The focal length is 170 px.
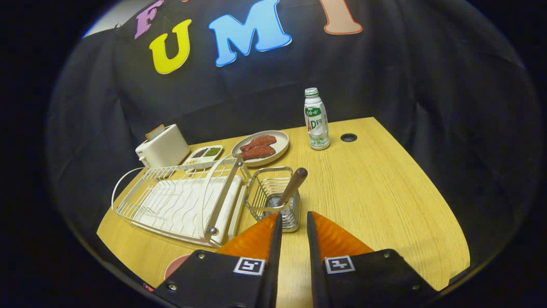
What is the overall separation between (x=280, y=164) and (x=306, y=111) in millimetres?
182

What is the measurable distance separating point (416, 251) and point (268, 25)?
82.6 centimetres

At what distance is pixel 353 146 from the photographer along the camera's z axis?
459 millimetres

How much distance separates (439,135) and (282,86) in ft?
2.227

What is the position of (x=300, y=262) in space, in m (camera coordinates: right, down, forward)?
(0.033, 0.186, 0.203)

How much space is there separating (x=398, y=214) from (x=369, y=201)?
0.216ft

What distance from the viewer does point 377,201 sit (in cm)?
26.0

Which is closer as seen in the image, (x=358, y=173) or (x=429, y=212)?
(x=429, y=212)

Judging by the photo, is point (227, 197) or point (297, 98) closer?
point (227, 197)

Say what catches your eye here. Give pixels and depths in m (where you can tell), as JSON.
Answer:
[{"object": "upright clear plastic bottle", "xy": [316, 119]}, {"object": "brown wooden handle", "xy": [291, 187], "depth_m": 0.178}, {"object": "small white rectangular dish", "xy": [206, 153], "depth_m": 0.639}, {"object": "pale wooden tabletop", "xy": [374, 198], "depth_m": 0.270}, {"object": "round beige plate", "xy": [279, 142], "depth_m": 0.578}, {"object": "white wire dish rack", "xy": [181, 201]}]

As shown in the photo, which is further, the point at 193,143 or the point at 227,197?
the point at 193,143

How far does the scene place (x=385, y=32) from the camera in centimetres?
38.3

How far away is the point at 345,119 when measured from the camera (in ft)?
2.085

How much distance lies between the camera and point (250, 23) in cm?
46.7

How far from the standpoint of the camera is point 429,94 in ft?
1.362

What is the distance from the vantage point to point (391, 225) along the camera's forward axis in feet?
0.666

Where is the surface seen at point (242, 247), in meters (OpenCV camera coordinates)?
(-0.021, 0.066, 0.090)

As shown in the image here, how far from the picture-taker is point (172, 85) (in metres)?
0.660
